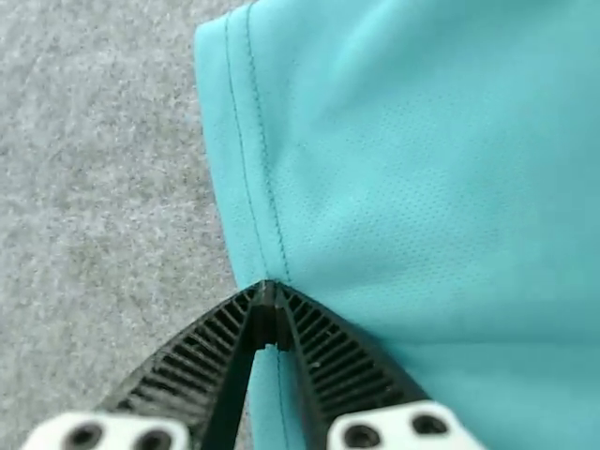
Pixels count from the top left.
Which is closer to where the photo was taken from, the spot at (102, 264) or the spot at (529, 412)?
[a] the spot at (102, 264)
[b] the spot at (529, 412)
b
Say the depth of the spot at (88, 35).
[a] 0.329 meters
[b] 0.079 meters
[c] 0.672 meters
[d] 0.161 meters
d
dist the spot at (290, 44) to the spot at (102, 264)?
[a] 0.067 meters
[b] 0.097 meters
b
